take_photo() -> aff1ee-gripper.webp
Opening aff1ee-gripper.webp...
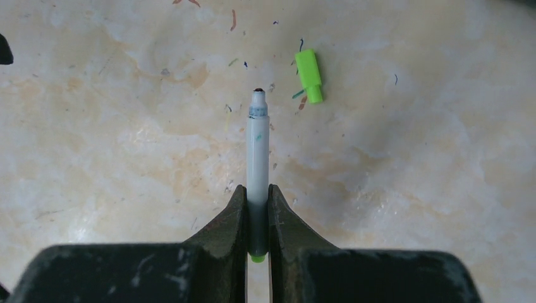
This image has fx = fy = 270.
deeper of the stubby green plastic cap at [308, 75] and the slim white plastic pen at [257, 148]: the stubby green plastic cap
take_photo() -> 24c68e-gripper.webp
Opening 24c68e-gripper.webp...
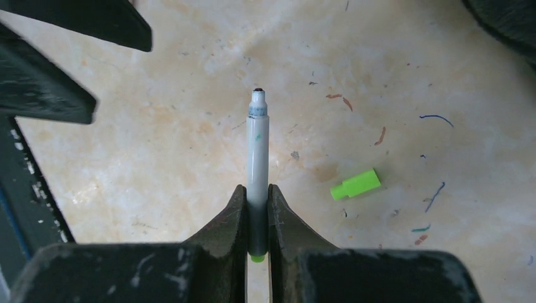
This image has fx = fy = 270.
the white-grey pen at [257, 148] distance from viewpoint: 11.1 cm
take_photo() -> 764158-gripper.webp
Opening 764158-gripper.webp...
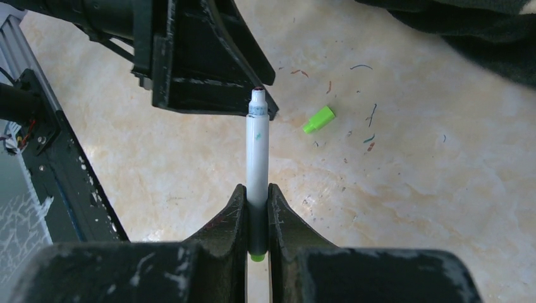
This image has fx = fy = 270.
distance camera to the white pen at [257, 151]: 11.0 cm
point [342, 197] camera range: 27.1 cm
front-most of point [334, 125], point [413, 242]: point [413, 242]
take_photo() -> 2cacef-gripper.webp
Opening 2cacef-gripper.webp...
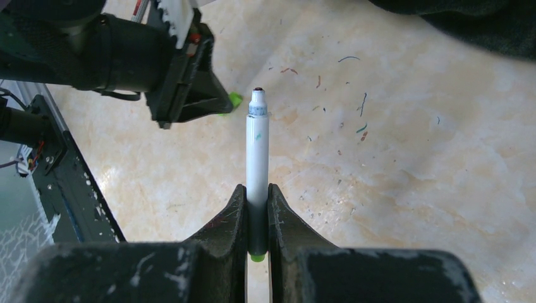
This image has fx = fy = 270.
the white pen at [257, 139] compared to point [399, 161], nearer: the white pen at [257, 139]
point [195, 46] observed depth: 21.1 cm
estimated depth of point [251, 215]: 10.0 cm
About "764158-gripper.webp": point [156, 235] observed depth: 35.7 cm
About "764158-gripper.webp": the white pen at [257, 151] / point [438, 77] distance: 23.0 cm
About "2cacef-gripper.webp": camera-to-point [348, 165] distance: 26.4 cm
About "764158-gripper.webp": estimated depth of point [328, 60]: 30.1 cm
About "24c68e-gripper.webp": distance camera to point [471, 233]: 18.3 cm
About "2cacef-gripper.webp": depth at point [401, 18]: 26.8 cm
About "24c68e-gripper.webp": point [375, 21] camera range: 19.7 cm
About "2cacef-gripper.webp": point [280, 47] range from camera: 32.8 cm
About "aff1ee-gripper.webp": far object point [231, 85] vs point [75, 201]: point [75, 201]
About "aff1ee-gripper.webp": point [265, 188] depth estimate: 11.7 cm
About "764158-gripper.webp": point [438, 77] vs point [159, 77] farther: point [438, 77]
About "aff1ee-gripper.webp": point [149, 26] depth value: 21.0 cm
